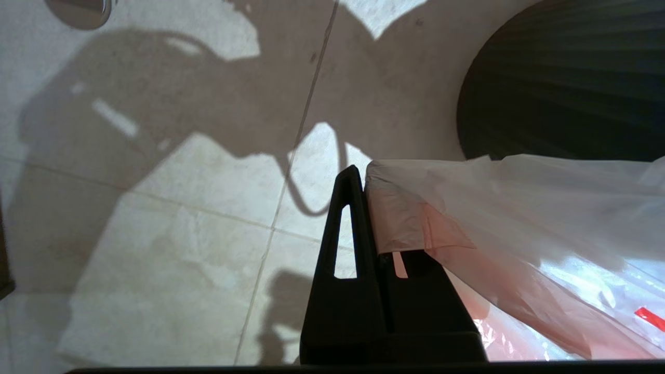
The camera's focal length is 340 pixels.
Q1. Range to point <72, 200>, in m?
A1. 0.38 meters

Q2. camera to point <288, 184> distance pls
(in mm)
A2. 367 millimeters

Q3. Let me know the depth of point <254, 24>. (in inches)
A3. 12 inches

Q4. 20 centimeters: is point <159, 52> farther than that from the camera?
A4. Yes

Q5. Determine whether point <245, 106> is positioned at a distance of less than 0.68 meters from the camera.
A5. Yes

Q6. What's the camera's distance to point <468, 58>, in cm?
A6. 31 centimeters

